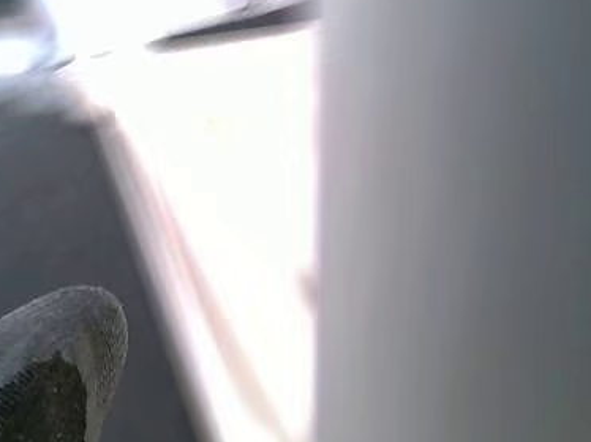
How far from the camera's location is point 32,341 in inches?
2.96

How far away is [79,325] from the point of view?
0.08 meters

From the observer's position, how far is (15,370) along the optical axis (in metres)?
0.07

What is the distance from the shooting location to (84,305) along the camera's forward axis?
88mm

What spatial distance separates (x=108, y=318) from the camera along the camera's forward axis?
9.1 cm

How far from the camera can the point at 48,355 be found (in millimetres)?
74

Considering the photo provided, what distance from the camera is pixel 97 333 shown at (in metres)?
0.09
